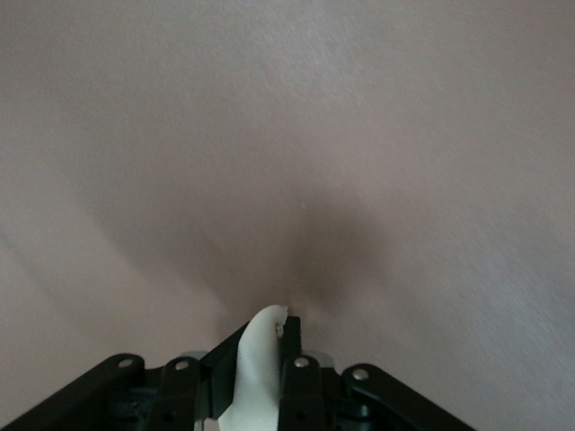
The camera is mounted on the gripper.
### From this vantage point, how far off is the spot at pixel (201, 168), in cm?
About 15.9 cm.

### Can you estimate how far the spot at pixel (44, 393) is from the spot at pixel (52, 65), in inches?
About 7.5 in.

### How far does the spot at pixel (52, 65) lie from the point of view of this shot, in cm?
About 16.5 cm.

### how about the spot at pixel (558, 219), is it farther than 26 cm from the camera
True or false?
False.

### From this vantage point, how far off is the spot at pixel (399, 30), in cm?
About 13.1 cm.

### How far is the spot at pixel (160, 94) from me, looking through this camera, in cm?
About 15.6 cm.

